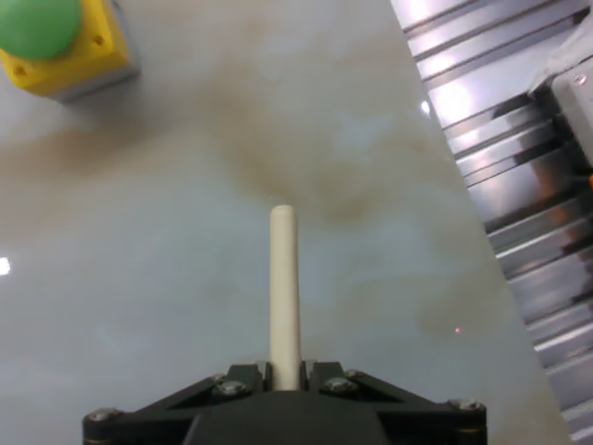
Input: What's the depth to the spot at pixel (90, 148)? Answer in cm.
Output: 45.5
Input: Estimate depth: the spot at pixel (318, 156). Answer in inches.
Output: 17.6
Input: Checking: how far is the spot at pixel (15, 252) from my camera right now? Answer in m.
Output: 0.465
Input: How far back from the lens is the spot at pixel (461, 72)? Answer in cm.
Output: 44.0
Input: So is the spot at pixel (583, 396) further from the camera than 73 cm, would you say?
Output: No.
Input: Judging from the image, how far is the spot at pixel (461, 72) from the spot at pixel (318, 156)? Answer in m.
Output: 0.130
